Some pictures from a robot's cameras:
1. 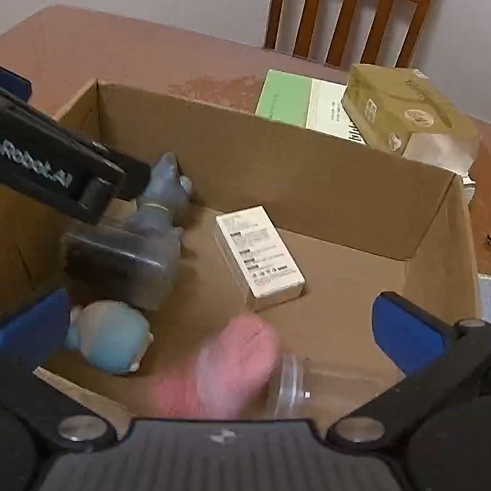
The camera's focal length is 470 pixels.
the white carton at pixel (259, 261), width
1.8 inches

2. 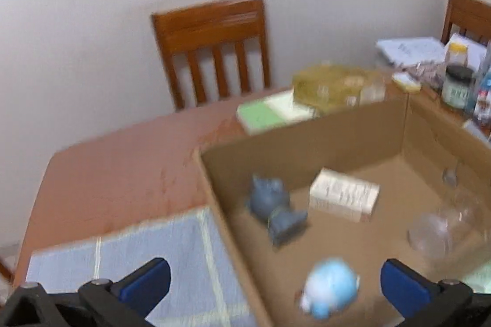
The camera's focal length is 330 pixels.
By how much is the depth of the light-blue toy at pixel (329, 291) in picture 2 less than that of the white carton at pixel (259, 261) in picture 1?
2.8 inches

